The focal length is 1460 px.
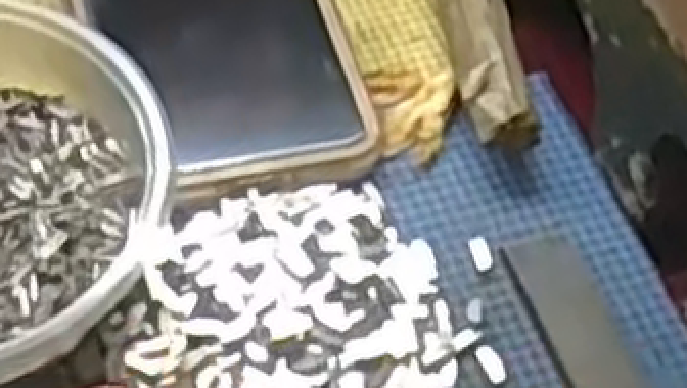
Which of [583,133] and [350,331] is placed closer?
[350,331]

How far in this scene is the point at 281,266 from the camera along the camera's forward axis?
380 millimetres

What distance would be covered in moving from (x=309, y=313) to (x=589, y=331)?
0.239 ft

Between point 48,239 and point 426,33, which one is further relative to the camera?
point 426,33

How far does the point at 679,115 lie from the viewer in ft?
1.22

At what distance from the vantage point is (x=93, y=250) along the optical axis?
0.35 m

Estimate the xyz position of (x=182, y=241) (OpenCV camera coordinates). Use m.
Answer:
(-0.042, 0.013, 0.384)

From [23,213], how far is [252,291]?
0.202 ft

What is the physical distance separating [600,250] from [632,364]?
36 millimetres

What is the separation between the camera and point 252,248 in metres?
0.38

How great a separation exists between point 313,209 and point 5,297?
90mm

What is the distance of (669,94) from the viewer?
0.37m

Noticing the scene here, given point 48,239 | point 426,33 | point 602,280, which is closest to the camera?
point 48,239

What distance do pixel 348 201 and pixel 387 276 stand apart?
0.03m

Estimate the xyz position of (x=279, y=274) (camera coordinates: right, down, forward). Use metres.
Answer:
(-0.017, 0.021, 0.378)

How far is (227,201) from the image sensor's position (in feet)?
1.31

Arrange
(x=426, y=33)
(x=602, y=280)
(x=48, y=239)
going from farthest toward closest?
(x=426, y=33) → (x=602, y=280) → (x=48, y=239)

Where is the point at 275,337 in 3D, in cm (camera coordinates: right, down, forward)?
(-1.7, 3.6, 36.8)

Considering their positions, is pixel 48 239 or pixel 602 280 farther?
pixel 602 280

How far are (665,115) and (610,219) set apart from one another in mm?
43

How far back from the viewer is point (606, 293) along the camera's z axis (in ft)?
1.29

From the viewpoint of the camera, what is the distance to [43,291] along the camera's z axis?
0.35m

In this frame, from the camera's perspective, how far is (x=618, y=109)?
0.40m
